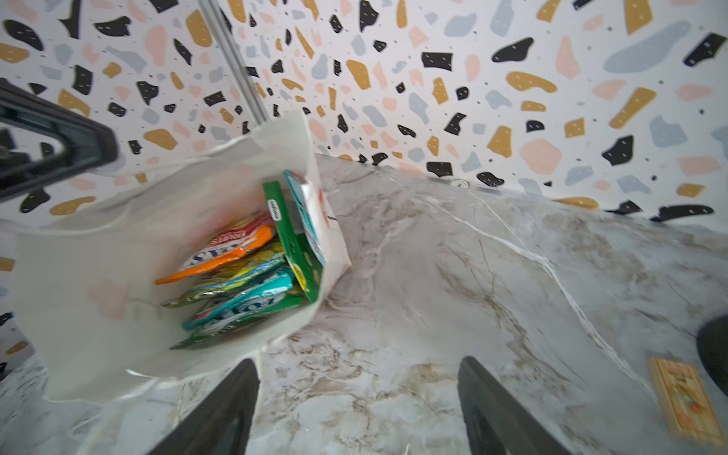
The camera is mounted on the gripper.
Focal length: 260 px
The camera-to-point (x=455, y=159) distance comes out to 508 mm.
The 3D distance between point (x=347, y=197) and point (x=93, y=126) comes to 442 mm.
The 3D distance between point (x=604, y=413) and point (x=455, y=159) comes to 397 mm.
